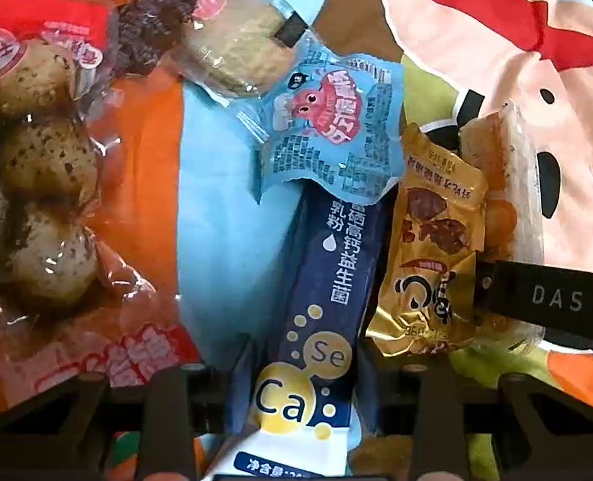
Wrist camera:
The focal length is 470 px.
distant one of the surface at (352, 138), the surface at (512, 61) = the surface at (512, 61)
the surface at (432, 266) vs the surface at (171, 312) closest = the surface at (171, 312)
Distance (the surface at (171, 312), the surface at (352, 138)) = 0.099 meters
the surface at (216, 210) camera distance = 0.165 meters
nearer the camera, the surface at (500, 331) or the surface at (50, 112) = the surface at (50, 112)
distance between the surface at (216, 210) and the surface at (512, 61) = 0.246 meters
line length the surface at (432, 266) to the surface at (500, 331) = 0.039 meters
